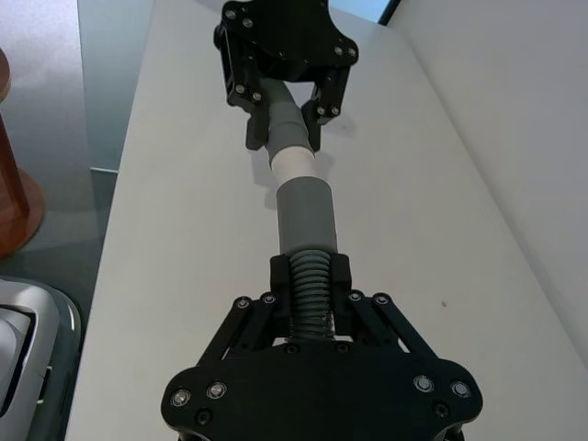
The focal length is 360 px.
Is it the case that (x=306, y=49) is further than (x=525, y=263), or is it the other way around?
(x=525, y=263)

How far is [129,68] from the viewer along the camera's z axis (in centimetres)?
85.6

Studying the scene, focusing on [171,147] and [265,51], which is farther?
[171,147]

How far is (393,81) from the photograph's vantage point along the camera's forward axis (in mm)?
552

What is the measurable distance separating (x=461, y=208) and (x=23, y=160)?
3.968 feet

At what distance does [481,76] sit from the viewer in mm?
505

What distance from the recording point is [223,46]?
0.207 m

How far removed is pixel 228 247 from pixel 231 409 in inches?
8.92

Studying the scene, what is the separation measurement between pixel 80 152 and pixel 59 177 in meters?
0.111

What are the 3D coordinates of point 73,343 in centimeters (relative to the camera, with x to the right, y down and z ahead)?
(-38.3, 21.3, 61.8)

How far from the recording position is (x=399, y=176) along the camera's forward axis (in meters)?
0.425

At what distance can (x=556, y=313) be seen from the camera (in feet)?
1.179

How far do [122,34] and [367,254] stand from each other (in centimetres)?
76.5

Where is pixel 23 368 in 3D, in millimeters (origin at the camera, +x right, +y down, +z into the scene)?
(-364, 199, 479)

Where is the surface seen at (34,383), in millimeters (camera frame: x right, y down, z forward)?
(-358, 224, 490)

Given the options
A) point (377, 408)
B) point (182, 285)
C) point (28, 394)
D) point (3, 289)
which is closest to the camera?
point (377, 408)

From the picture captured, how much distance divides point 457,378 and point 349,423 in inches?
1.35

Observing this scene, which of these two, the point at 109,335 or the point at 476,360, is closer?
the point at 109,335

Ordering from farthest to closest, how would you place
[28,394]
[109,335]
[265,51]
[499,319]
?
[28,394] > [499,319] > [109,335] > [265,51]

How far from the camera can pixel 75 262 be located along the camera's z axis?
92.3 centimetres

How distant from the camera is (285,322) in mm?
149

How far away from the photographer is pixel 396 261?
35.2 cm

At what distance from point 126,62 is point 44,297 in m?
0.561
